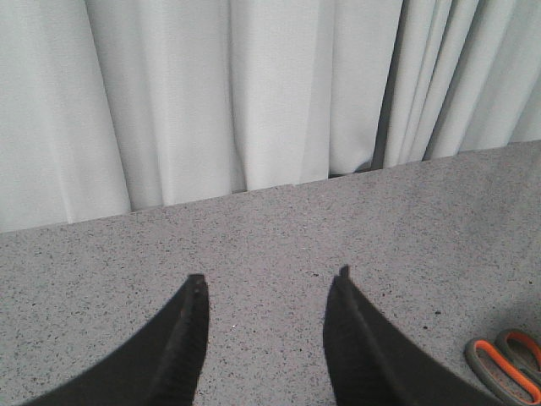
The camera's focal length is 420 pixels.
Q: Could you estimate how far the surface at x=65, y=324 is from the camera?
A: 38.2 centimetres, roughly.
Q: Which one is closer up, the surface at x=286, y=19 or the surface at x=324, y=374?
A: The surface at x=324, y=374 is closer to the camera.
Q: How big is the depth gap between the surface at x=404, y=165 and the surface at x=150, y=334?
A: The surface at x=404, y=165 is farther by 59.1 centimetres.
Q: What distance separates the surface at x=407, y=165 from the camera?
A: About 67.1 centimetres.
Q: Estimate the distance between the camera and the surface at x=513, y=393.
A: 36.7 centimetres or so.
